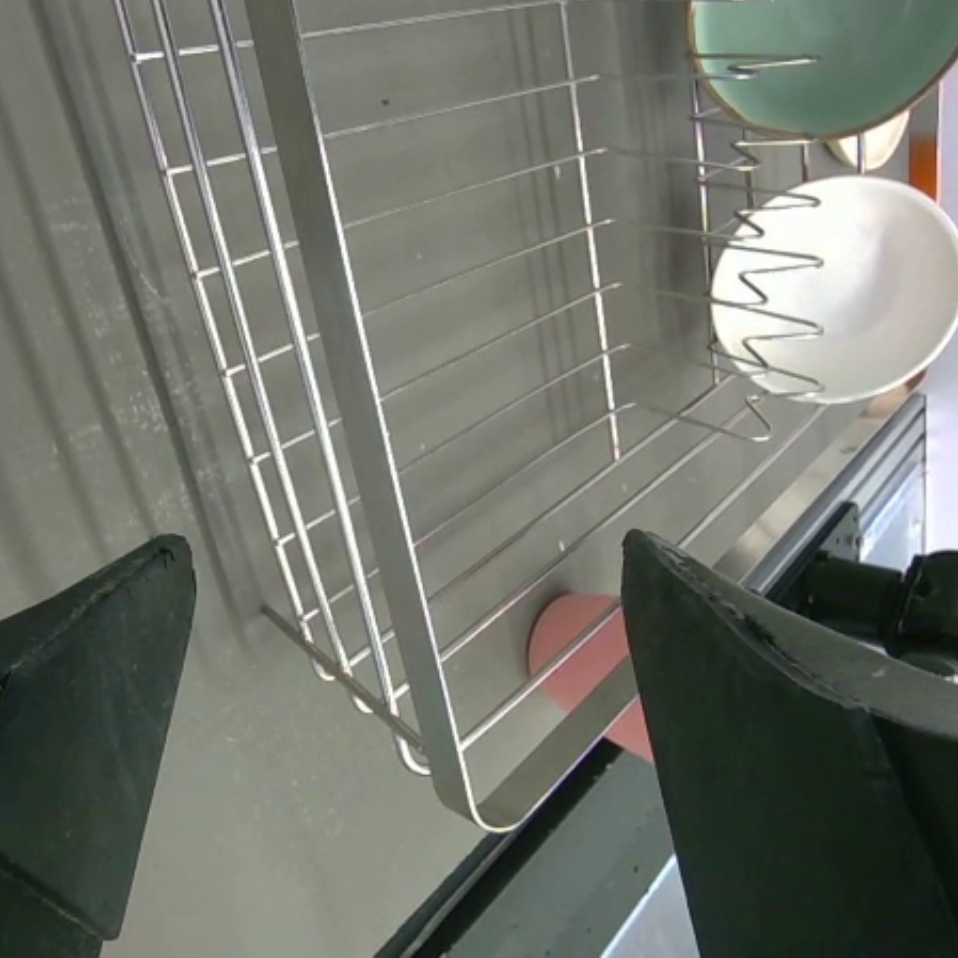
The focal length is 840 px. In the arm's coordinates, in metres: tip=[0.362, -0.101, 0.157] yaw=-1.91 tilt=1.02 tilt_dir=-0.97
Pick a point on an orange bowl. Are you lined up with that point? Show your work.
Orange bowl: at (924, 165)
Where the gripper would land if lowered straight down: (93, 476)
Gap right in the image ≈ 0.401 m
Gap up in the image ≈ 0.131 m
Image right, in the arm's axes = (cos(yaw), sin(yaw)) = (cos(-1.91), sin(-1.91)) = (-0.333, -0.943)
Image up, in the arm's axes = (-sin(yaw), cos(yaw)) = (0.943, -0.333)
Move = gap right * image right + gap up * image up = 0.401 * (-0.333, -0.943) + 0.131 * (0.943, -0.333) = (-0.010, -0.422) m
Target = tip + move = (0.362, -0.101) + (-0.010, -0.422) = (0.352, -0.523) m
Distance to move = sqrt((-0.010)^2 + (-0.422)^2) = 0.422 m
Lined up (within 0.02 m)? 0.422 >= 0.02, so no
